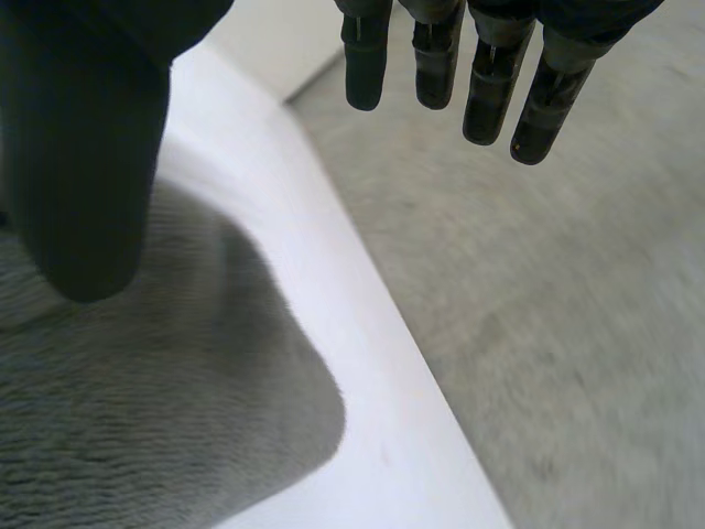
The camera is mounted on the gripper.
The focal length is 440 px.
Operator: Can you measure the spot at <312, 31> to the spot at <702, 126> (centimeters)?
Robot: Roughly 61.6 cm.
Operator: Can you measure the spot at <635, 300> to the spot at <410, 130> (centimeters)?
Robot: Roughly 42.4 cm.
Operator: Can you measure the spot at <624, 98> to the spot at <400, 123> (centimeters)?
Robot: Roughly 33.2 cm.
Operator: Which one is less deep in the scene, the spot at <635, 300> or the spot at <312, 31>?
Robot: The spot at <635, 300>.
